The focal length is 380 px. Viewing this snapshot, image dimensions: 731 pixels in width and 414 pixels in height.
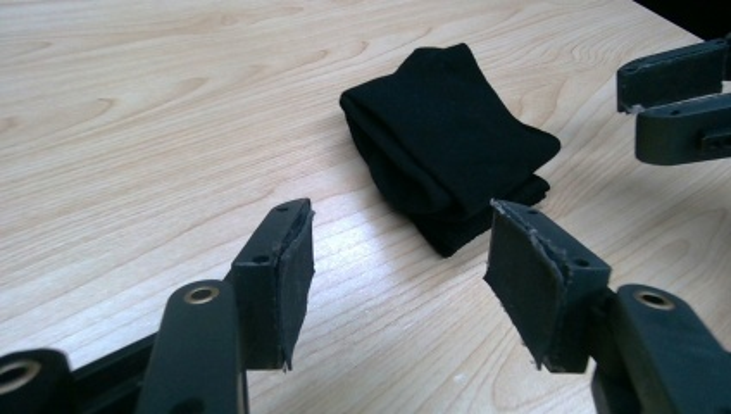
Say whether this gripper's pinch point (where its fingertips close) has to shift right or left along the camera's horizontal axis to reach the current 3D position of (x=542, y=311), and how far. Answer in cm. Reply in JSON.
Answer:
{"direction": "right", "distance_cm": 2.7}

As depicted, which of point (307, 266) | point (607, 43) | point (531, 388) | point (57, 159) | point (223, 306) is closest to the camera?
point (223, 306)

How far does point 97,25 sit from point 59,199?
0.140 m

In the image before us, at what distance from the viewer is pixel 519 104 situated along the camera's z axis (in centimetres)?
25.8

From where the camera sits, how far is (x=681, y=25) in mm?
406

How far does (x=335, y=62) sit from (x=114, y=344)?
20.2 cm

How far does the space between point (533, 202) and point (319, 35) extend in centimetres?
18.7

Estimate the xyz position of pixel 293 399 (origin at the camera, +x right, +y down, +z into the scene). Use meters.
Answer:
(-0.025, 0.068, 0.132)

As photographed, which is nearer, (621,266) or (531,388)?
(531,388)

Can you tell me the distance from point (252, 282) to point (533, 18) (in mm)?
376

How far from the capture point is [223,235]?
16.4 centimetres

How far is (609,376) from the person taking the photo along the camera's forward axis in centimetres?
6.5

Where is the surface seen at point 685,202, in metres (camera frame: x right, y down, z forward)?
(0.194, -0.003, 0.226)

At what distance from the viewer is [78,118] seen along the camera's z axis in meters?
0.189

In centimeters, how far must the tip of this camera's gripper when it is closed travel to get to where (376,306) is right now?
5.5

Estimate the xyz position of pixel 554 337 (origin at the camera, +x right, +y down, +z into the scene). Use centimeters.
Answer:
(3.7, 2.6, 7.3)

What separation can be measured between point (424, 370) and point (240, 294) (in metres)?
0.098

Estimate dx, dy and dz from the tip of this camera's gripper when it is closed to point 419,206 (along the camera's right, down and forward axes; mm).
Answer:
(13, -8, 47)

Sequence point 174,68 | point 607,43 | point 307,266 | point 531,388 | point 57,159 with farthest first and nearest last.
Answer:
point 607,43 → point 174,68 → point 57,159 → point 531,388 → point 307,266

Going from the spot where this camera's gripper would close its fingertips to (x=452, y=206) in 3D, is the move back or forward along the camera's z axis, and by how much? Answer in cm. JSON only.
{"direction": "forward", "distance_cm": 4.2}

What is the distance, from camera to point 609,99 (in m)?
0.282

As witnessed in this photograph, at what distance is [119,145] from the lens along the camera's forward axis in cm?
18.4

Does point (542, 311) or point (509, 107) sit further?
point (509, 107)

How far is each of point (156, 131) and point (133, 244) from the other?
67 millimetres

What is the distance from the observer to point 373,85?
0.195 meters

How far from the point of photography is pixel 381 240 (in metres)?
0.176

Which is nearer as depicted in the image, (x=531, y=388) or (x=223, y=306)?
(x=223, y=306)
